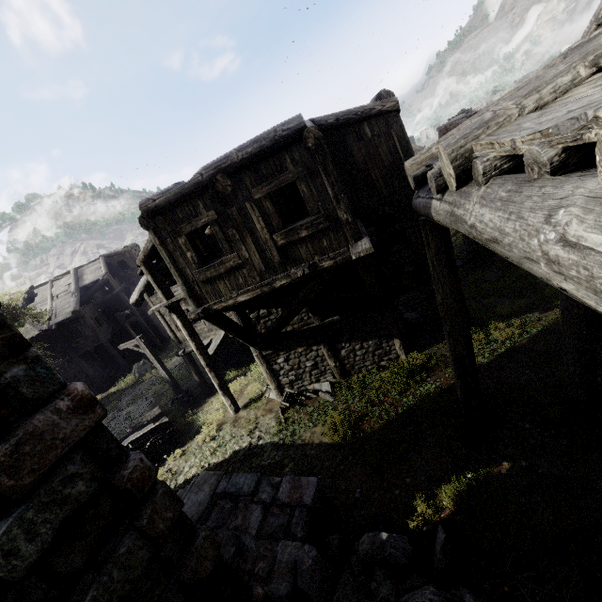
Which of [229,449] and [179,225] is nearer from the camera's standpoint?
[179,225]

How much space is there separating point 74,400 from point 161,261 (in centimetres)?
1037

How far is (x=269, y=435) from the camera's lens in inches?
399

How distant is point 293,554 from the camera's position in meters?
5.22

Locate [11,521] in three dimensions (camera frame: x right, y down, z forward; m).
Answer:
(-1.93, 1.47, 2.01)

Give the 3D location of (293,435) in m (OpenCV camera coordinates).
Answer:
(-0.22, 4.30, 9.59)

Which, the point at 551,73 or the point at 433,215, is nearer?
the point at 551,73

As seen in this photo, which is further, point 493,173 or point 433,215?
point 433,215

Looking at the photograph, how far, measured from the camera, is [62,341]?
2320 centimetres

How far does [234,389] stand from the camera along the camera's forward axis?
576 inches

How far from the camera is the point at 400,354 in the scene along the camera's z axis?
35.0 ft

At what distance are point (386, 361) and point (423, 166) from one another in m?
7.74

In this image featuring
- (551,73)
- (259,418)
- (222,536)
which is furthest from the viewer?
(259,418)

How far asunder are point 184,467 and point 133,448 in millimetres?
2549

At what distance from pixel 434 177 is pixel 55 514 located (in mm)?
4364

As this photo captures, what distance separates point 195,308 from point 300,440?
5.08m

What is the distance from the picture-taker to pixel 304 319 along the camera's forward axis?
34.6 ft

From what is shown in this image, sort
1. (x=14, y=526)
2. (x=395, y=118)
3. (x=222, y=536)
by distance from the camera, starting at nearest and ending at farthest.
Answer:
1. (x=14, y=526)
2. (x=222, y=536)
3. (x=395, y=118)

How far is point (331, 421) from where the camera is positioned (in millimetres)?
9281

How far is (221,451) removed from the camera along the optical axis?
10617 mm

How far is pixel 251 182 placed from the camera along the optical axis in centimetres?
694

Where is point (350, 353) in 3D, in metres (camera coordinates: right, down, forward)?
(1.78, 1.88, 10.84)

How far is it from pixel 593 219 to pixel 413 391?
28.2 ft
